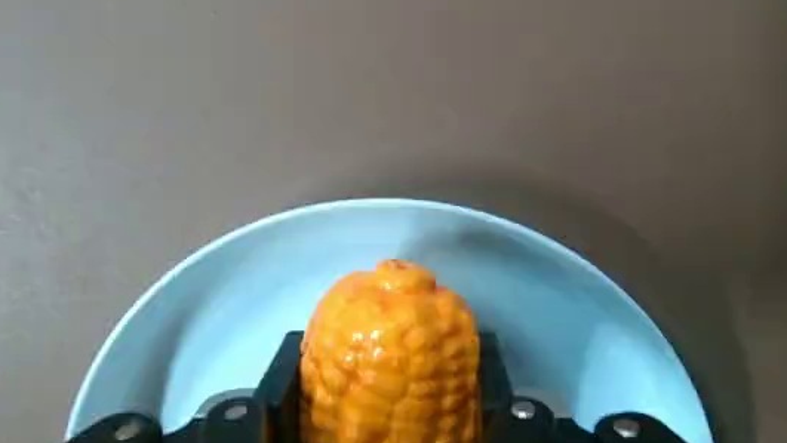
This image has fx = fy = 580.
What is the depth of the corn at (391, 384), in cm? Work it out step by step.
Physical size ≈ 3.8 cm
Edge pixels: (301, 384), (476, 384)
Apparent size = 476 - 301 = 175 px
Distance from the camera = focal length · physical size / apparent size = 580 · 3.8 / 175 = 12.6 cm
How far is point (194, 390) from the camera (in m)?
0.174
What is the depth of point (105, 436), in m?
0.098
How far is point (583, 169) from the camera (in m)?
0.167
